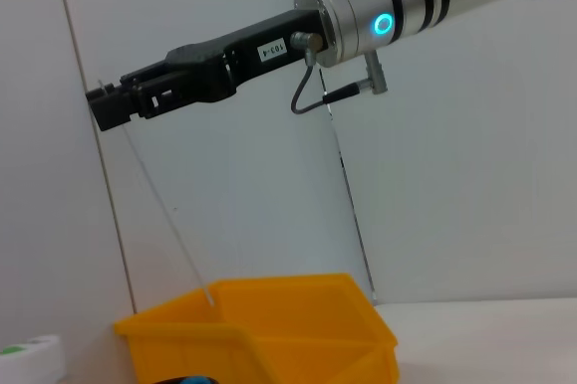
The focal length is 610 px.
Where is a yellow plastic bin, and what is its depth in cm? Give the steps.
Position in the image: (299, 329)
Endpoints: (116, 329), (388, 329)
Size in pixels = 388 - 116 = 272 px
Actual size: about 25.2 cm
Depth = focal length * actual size / size in pixels = 610 * 25.2 / 272 = 56.5 cm
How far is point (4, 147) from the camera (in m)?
0.54
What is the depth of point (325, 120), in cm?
89.6
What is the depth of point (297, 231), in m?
0.81
